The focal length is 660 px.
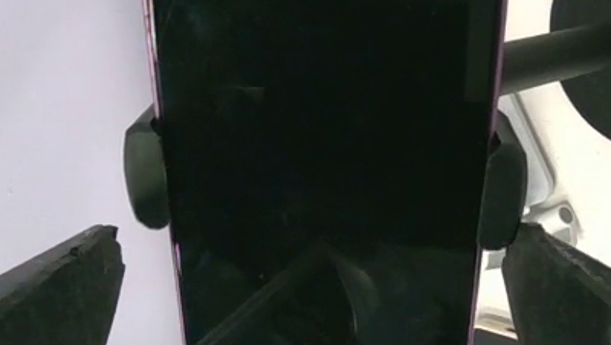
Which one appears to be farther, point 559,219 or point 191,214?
point 559,219

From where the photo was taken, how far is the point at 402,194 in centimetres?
14.2

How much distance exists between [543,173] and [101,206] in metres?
0.577

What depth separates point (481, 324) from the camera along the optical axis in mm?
414

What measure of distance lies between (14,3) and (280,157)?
67.8cm

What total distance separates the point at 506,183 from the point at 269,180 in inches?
1.99

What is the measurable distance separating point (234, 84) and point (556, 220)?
0.259m

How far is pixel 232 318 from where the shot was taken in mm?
159

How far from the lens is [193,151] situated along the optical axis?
14.1cm

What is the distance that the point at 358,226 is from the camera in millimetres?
147

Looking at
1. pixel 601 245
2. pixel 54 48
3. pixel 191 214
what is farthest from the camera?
pixel 54 48

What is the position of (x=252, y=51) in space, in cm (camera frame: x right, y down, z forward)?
(-1.0, -2.4, 13.1)

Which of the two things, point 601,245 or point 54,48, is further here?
point 54,48

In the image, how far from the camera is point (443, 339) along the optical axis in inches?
6.20

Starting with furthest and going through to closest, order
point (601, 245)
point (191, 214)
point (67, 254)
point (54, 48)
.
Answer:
point (54, 48) → point (601, 245) → point (191, 214) → point (67, 254)

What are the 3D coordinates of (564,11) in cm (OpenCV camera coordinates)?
(12.3, -7.6, 30.7)

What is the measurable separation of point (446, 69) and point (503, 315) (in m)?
0.308

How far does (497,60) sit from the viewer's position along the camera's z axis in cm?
12.8

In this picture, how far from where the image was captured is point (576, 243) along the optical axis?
1.132 feet

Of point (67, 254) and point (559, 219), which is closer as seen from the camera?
point (67, 254)

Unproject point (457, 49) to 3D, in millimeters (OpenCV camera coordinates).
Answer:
(30, -24, 127)

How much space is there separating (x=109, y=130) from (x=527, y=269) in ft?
2.341

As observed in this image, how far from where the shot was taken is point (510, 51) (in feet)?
0.748
